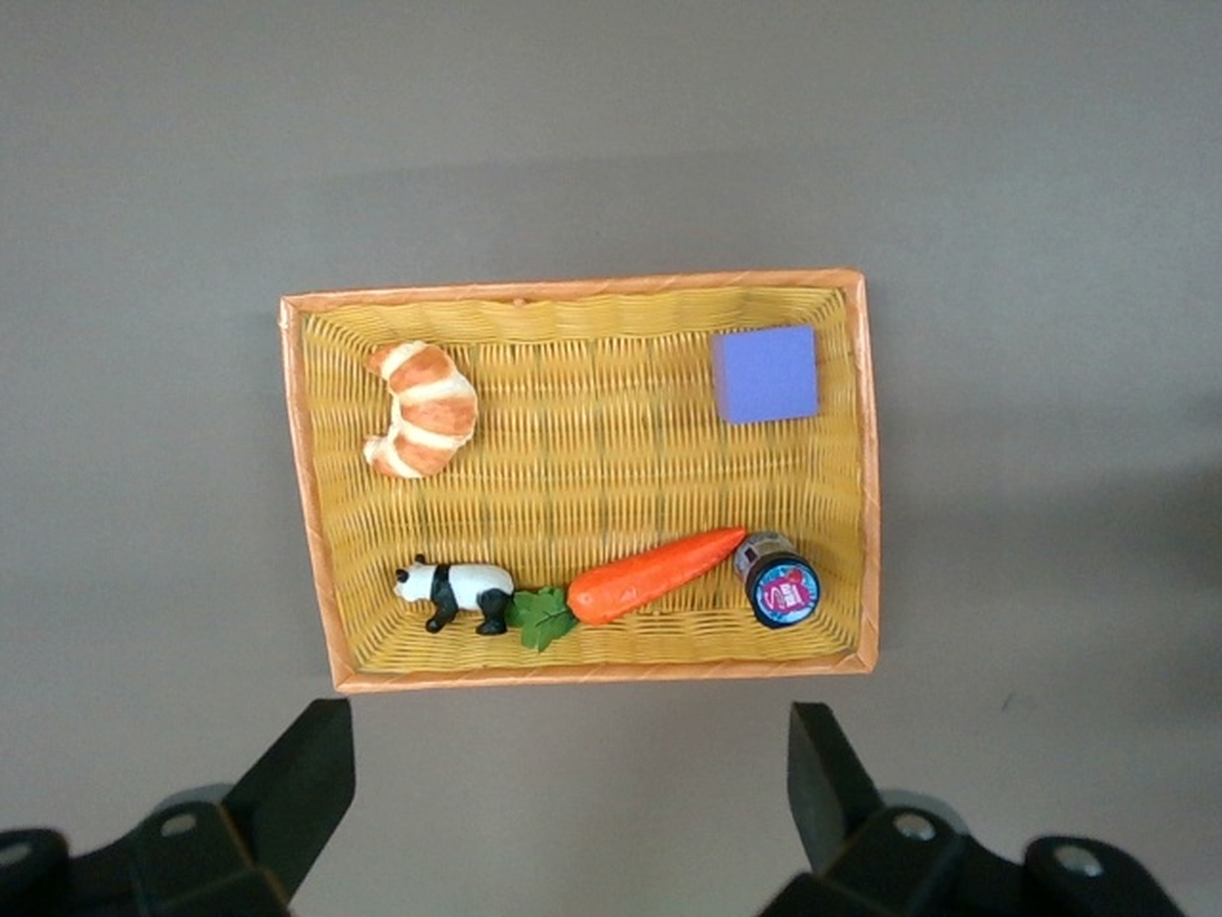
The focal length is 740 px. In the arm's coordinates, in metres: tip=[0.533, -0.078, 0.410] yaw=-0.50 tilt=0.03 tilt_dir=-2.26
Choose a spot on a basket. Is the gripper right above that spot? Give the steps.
Basket: pixel (600, 457)
Where the gripper would land: (607, 487)
Error right in the picture ≈ -0.004 m
Error up in the picture ≈ 0.023 m
Picture right, in the arm's axes = (cos(yaw), sin(yaw)) = (cos(-0.50), sin(-0.50)) = (0.878, -0.479)
Picture up, in the arm's axes = (-sin(yaw), cos(yaw)) = (0.479, 0.878)
Move = error right × picture right + error up × picture up = -0.004 × (0.878, -0.479) + 0.023 × (0.479, 0.878) = (0.008, 0.022) m
Target = tip + move = (0.533, -0.078) + (0.008, 0.022) = (0.541, -0.056) m
Distance to move = √(0.008² + 0.022²) = 0.023 m
Lined up (within 0.02 m)? 0.023 ≥ 0.02, so no
